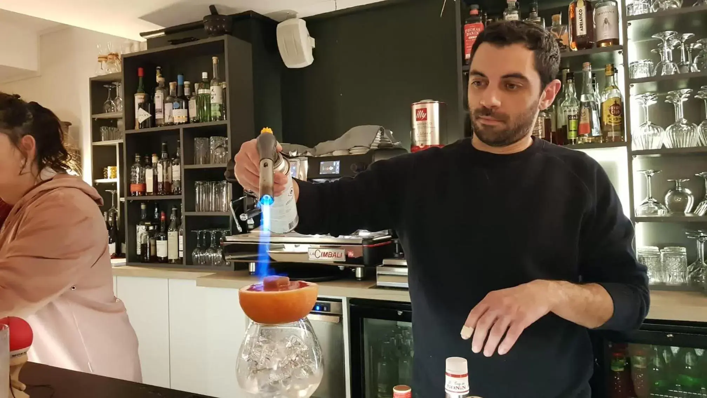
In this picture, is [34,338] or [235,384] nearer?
[34,338]

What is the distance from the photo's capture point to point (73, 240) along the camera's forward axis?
3.73ft

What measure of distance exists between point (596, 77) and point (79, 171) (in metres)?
2.00

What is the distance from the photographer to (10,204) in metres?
1.44

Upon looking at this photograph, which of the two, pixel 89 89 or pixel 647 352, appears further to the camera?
pixel 89 89

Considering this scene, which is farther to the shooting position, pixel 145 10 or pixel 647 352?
pixel 145 10

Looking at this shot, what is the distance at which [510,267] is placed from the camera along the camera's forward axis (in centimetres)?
110

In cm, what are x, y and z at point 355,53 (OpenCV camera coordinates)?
(1, -78, 271)

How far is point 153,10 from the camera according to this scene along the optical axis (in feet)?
8.80

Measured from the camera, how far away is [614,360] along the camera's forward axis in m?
1.76

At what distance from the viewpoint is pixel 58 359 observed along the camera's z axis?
46.5 inches

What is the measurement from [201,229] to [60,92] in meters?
1.90

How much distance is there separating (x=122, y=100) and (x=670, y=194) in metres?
2.67

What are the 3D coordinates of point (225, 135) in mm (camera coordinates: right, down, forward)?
(-691, -341, 2734)

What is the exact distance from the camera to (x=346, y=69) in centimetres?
274

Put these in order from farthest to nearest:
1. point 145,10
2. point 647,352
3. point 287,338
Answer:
point 145,10
point 647,352
point 287,338

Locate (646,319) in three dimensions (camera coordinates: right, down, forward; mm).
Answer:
(927, 382, 1611)

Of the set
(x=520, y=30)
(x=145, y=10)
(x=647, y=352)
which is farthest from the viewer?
(x=145, y=10)

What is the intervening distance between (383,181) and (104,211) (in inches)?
114

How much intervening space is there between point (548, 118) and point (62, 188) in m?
1.73

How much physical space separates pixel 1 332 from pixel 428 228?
829 millimetres

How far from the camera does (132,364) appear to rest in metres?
1.28

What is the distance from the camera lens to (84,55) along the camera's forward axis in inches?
143
